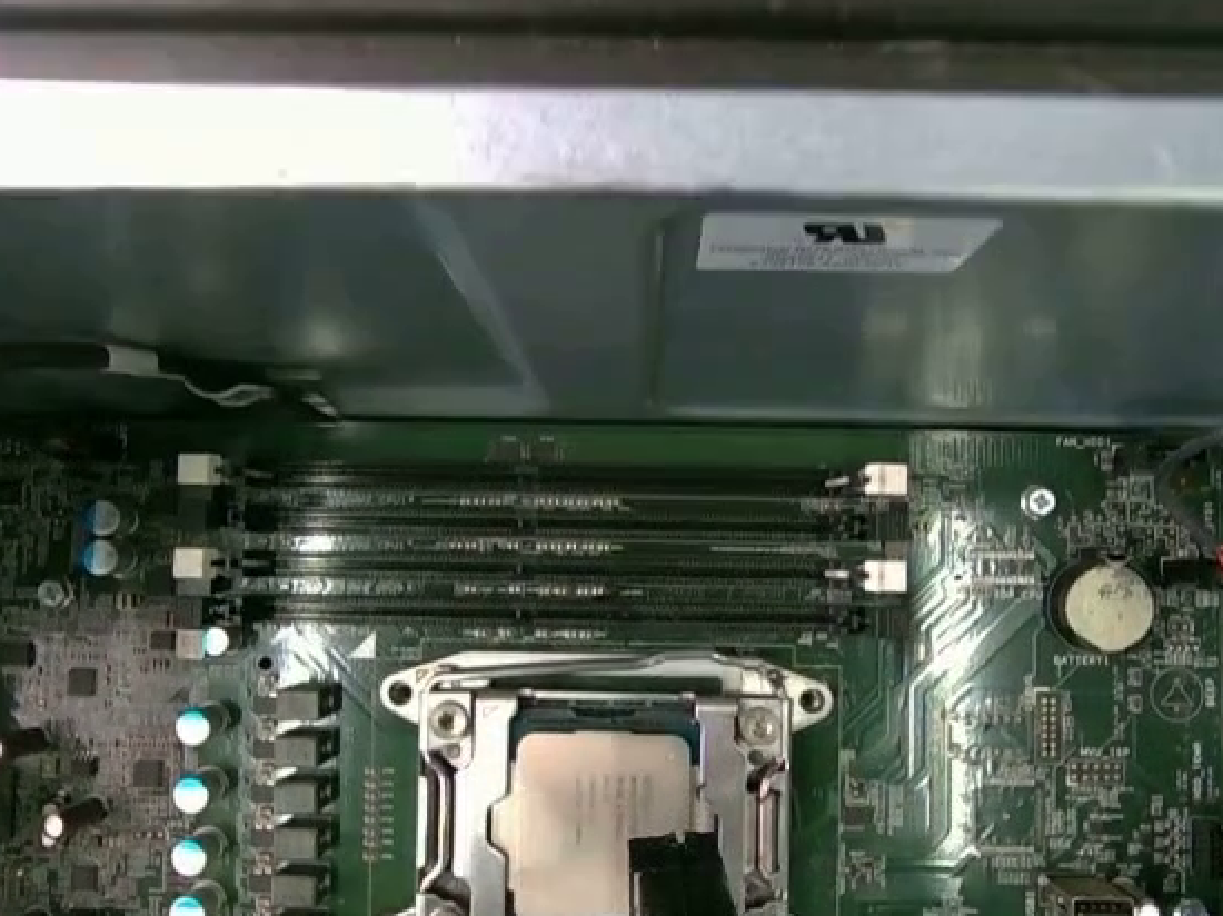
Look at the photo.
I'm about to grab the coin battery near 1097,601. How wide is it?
2.4 cm
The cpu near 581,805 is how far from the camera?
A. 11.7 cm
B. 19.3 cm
B. 19.3 cm
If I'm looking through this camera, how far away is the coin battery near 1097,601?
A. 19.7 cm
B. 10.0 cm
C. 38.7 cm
A. 19.7 cm
